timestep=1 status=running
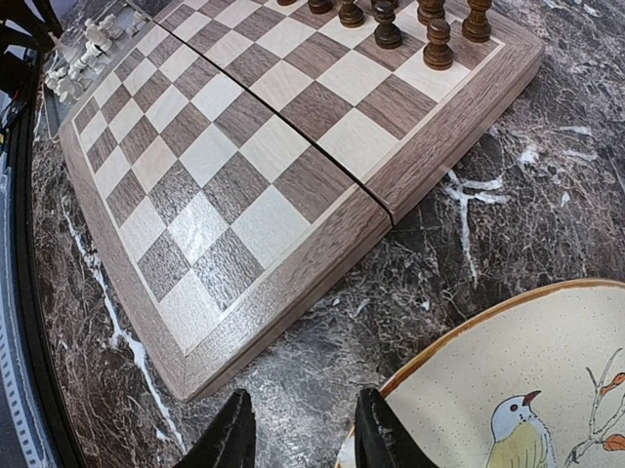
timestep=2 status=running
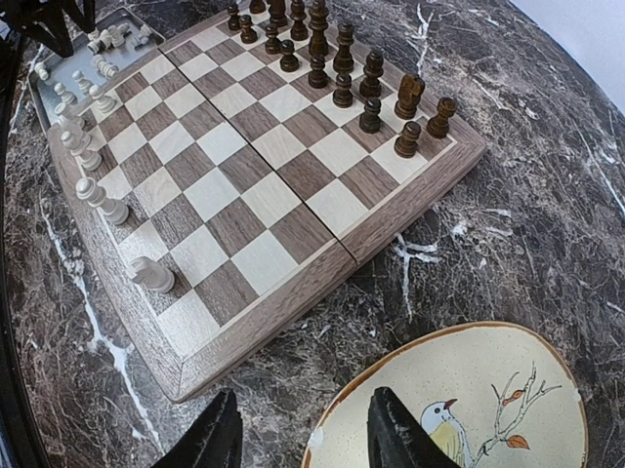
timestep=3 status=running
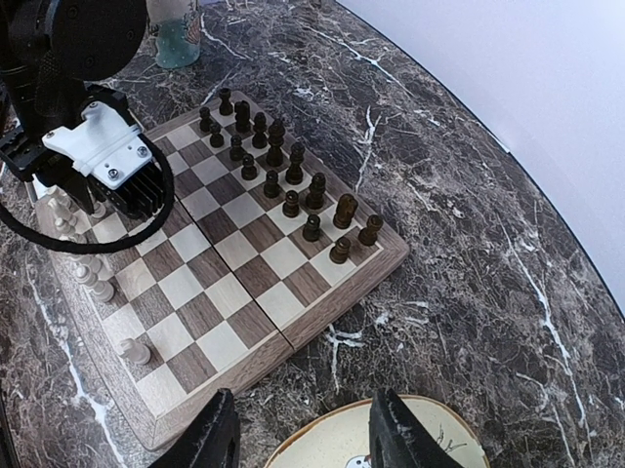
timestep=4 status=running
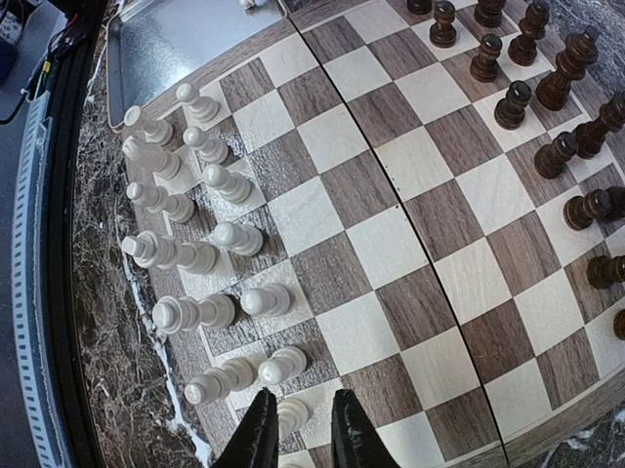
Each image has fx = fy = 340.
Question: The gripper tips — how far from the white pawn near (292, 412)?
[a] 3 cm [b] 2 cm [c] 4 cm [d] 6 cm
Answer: [d] 6 cm

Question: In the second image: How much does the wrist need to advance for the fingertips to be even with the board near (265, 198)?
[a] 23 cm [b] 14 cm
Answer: [b] 14 cm

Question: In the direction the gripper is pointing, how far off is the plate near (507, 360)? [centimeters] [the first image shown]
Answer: 2 cm

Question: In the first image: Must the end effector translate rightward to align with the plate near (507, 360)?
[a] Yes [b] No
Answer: [a] Yes

